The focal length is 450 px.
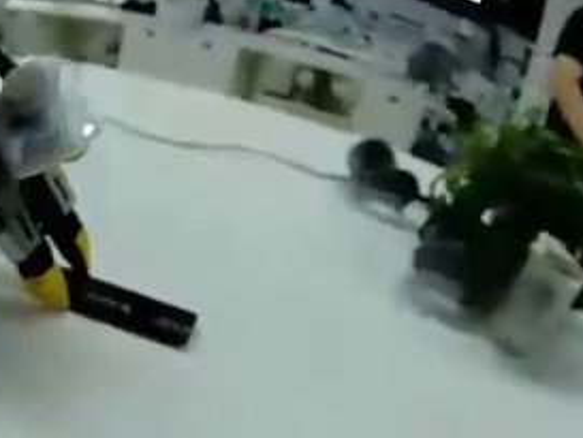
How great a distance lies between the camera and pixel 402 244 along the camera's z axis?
0.673 m

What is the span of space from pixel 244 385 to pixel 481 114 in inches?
122.12

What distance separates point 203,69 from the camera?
261.4 cm

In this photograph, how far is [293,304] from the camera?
457 millimetres

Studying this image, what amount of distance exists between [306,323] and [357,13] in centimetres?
401.7

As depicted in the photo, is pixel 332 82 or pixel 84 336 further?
pixel 332 82

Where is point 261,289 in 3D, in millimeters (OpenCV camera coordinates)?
(-30, 73, 464)

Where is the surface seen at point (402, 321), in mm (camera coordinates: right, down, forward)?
(130, 112, 496)

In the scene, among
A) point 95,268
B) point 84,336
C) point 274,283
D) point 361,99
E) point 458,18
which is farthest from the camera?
point 458,18

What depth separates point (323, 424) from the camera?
33.4cm

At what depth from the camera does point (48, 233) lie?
1.142 ft

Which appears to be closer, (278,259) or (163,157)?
(278,259)

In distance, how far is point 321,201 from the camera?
2.348 ft

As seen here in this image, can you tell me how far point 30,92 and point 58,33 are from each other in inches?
123.21

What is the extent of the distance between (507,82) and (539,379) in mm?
3902

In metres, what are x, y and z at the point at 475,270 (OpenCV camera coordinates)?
(0.226, 0.056, 0.515)

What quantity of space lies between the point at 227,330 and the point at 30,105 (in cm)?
25.3

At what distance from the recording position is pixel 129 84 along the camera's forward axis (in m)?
1.050

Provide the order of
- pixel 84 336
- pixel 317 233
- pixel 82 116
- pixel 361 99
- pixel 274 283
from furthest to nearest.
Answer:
1. pixel 361 99
2. pixel 317 233
3. pixel 274 283
4. pixel 84 336
5. pixel 82 116

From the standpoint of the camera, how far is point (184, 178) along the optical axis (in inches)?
25.27

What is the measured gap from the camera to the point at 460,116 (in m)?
2.692

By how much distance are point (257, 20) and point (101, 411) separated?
3665 millimetres

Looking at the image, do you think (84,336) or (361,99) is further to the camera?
(361,99)
